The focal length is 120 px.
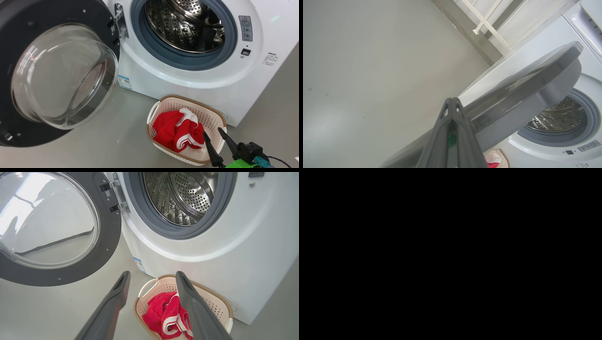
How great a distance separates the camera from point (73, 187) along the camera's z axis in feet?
1.183

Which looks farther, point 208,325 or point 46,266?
point 46,266

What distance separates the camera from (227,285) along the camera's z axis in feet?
1.167

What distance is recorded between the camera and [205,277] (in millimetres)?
398

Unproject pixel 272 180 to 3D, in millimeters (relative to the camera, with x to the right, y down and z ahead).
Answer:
(203, -141, 172)

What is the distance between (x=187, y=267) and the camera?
42.8cm

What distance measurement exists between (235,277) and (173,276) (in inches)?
9.11

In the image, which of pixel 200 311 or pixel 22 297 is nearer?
pixel 200 311

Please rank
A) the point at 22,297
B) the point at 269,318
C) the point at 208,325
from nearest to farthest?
the point at 208,325 < the point at 269,318 < the point at 22,297

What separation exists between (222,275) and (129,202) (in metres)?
0.428

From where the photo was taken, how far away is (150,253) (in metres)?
0.543

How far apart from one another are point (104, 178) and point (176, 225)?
31.1 cm

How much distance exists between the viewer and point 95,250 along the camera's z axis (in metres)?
0.474

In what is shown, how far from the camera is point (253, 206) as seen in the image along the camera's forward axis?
0.697 ft

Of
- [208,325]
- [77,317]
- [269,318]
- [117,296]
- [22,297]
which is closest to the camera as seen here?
[208,325]

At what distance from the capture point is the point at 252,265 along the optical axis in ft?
0.874

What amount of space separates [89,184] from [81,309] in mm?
659

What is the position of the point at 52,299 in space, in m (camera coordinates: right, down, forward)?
(-0.721, 0.247, 0.834)

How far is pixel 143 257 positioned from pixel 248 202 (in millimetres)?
471

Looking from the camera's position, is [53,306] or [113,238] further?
[53,306]

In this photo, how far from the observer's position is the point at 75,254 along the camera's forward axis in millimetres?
450

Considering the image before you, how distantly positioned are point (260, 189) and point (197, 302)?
0.260m

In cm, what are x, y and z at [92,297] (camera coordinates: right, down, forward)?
(-36.7, 20.4, 74.7)
